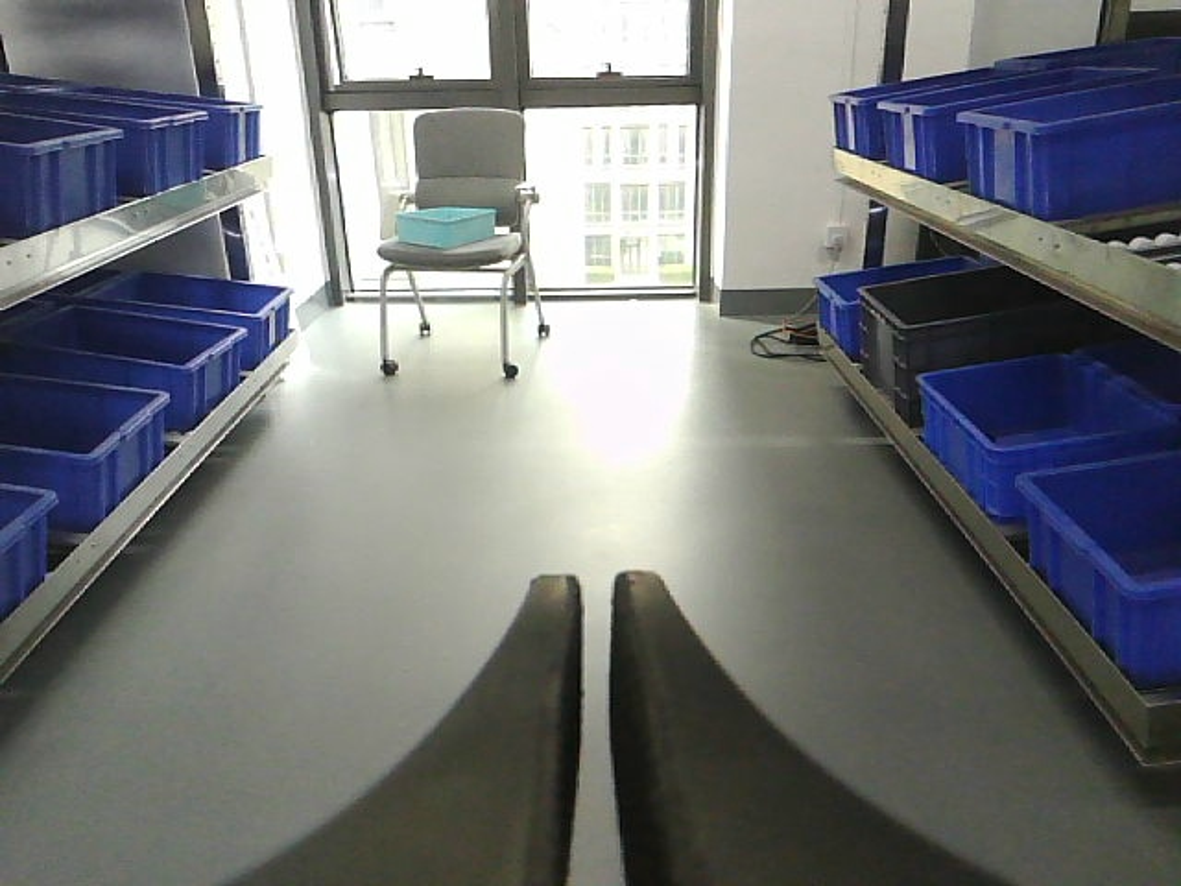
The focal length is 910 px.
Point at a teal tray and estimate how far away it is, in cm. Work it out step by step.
Location: (445, 226)
Edges: (395, 227), (495, 227)
Size in pixels = 495 - 395 = 100 px
Actual size ≈ 34.8 cm
Depth = focal length × actual size / size in pixels = 910 × 34.8 / 100 = 316.7 cm
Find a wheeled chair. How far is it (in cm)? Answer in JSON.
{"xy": [464, 185], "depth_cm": 345.1}
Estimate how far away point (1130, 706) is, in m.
1.220
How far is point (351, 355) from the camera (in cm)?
346.7
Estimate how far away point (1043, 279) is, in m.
1.441
